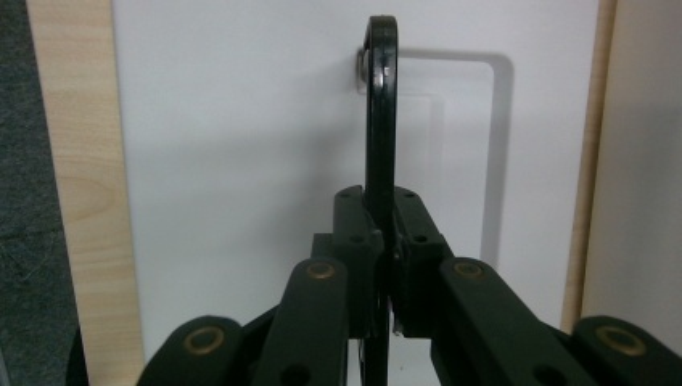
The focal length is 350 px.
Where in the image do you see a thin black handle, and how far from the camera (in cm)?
(382, 103), 8.8 cm

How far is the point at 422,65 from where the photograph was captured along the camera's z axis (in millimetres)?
159

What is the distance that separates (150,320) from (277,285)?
6.2 cm

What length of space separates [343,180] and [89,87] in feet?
0.38

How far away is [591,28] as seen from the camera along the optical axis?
0.532 feet

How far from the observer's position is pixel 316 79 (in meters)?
0.15

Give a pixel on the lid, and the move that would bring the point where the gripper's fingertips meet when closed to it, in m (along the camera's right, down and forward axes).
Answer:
[242, 161], offset (-0.054, -0.022, 0.042)

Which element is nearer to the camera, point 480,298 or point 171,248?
point 480,298

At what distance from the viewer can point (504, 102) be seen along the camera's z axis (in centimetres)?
16.6

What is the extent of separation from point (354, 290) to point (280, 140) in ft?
0.30

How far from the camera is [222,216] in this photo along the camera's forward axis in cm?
15.8

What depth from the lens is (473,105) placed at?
165mm

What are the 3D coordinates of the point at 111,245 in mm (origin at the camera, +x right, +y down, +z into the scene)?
(-105, 24, 159)

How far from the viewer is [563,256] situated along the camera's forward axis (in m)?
0.18

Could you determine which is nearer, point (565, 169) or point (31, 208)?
point (565, 169)

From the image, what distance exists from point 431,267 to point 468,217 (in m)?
0.10

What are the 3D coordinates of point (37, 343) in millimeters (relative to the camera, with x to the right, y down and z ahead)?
(-735, 363, 840)

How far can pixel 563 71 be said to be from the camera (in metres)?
0.16

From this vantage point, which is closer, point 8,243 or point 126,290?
point 126,290
